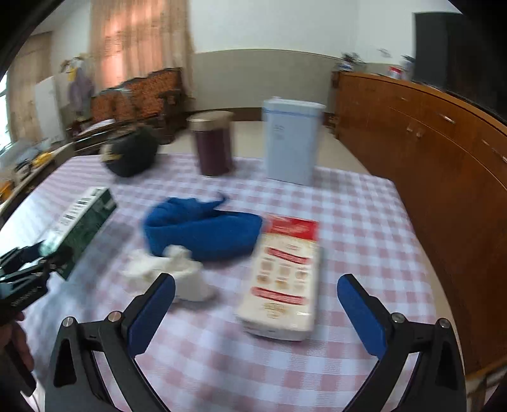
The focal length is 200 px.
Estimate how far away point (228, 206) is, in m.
0.258
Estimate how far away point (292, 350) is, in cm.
12.3
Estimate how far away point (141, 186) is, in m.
0.310
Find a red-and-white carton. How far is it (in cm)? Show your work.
Pixel: (285, 279)
Edge pixels: (251, 273), (318, 283)
Size in the image = sqrt((318 - 251)^2 + (283 - 273)^2) = 68 px
Real size: about 5.0 cm
Depth = focal length * real size / size in the image = 200 * 5.0 / 68 = 14.7 cm
